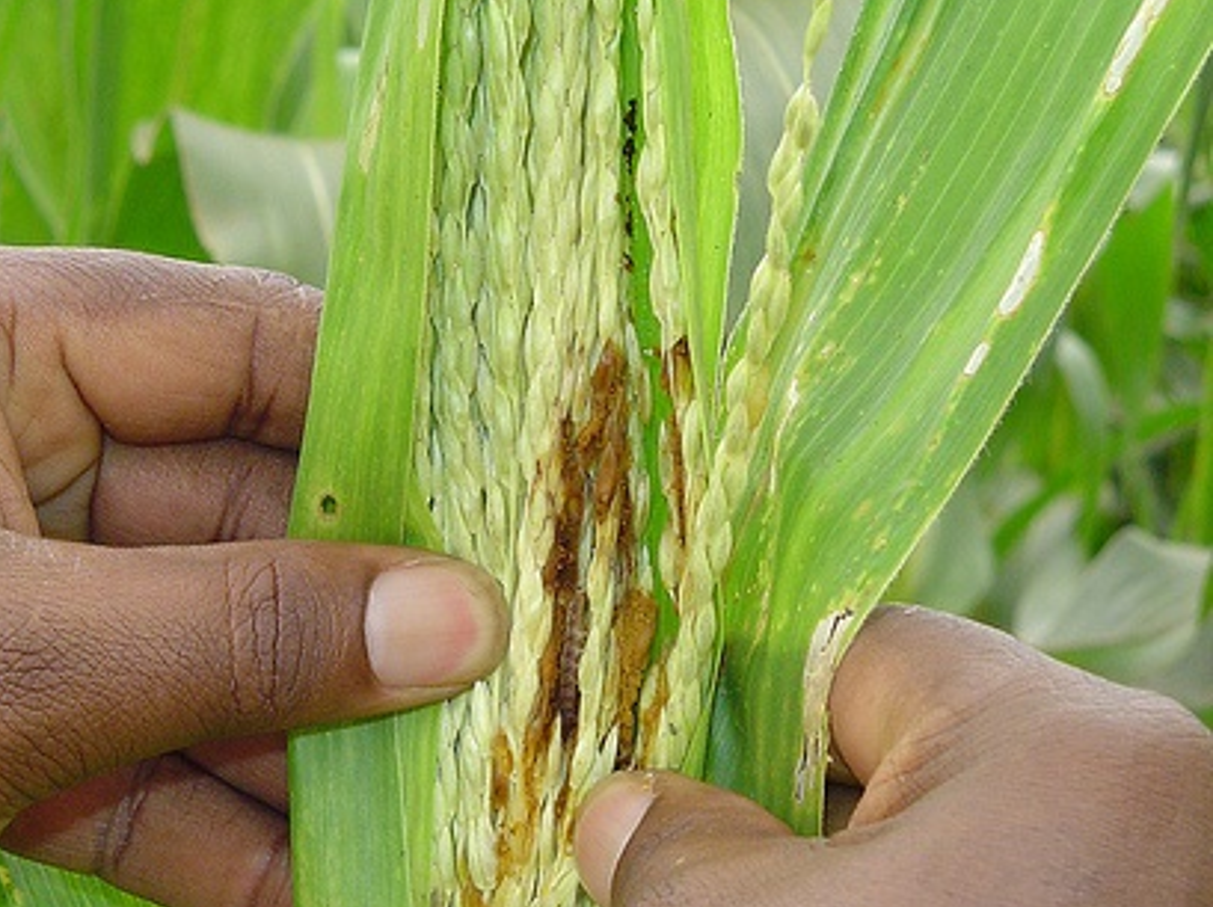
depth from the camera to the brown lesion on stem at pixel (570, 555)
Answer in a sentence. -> The brown lesion on stem at pixel (570, 555) lies at roughly 0.395 meters from the camera.
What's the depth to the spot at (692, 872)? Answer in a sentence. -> The range from the camera to the spot at (692, 872) is 0.378 meters.
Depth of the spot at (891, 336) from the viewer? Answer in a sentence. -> The z-distance from the camera to the spot at (891, 336) is 0.393 meters.
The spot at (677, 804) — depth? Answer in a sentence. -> The spot at (677, 804) lies at roughly 0.392 meters from the camera.
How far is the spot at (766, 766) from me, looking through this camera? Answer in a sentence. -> In camera coordinates, the spot at (766, 766) has a depth of 0.409 meters.
